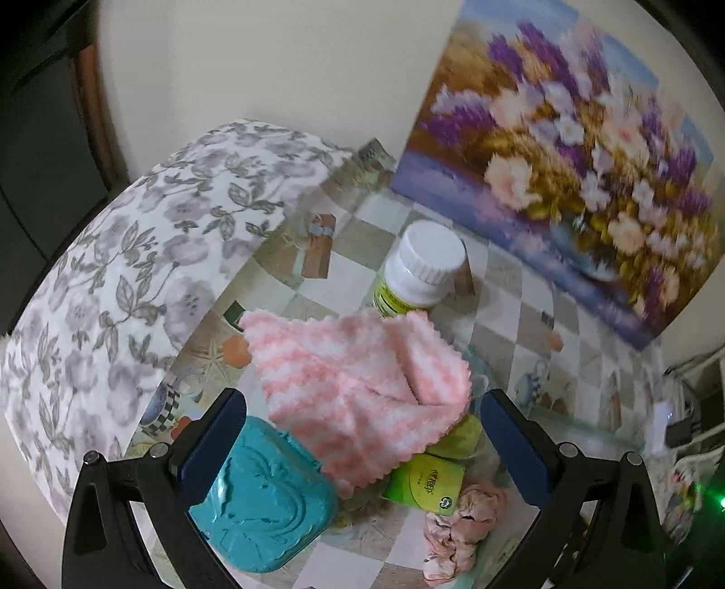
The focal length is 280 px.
<question>Compute the depth of the green tissue pack at pixel (426, 485) in camera coordinates.</question>
<answer>182 millimetres</answer>
<question>Quick check: how far is the pink scrunchie at pixel (458, 530) from the floral pillow at pixel (136, 281)?</question>
<answer>409 millimetres</answer>
<question>The teal box at pixel (263, 499) and the white-capped bottle at pixel (419, 267): distance?</question>
<answer>175 millimetres</answer>
<question>Tell me the distance from the viewpoint to the point at (280, 277).</question>
<answer>269 millimetres</answer>
<question>Estimate how far the green tissue pack at pixel (426, 485) lies from the pink striped cloth at pixel (358, 385) in the physical scene.</question>
<answer>105 millimetres</answer>
